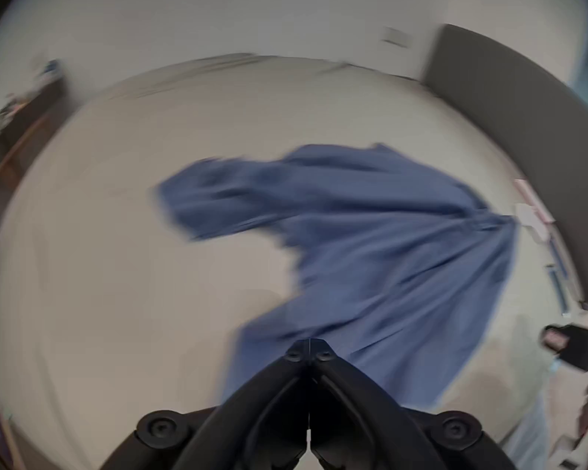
How do the point at (336, 256) and the point at (229, 348) compare, which is closer to the camera?
[a] the point at (229, 348)
[b] the point at (336, 256)
a
Can you see whether the point at (406, 130) or the point at (471, 266) is farther from the camera?
[a] the point at (406, 130)
[b] the point at (471, 266)
a
How much is the distance from the point at (421, 218) to the point at (321, 257)?
[a] 377 mm
[b] 172 mm
[c] 255 mm
[d] 559 mm
b
distance camera the point at (475, 257)
[a] 248 mm
[b] 497 mm
a
Compare the depth of the point at (421, 218) and the point at (321, 257); which is closer to the camera?
[a] the point at (321, 257)
[b] the point at (421, 218)
a
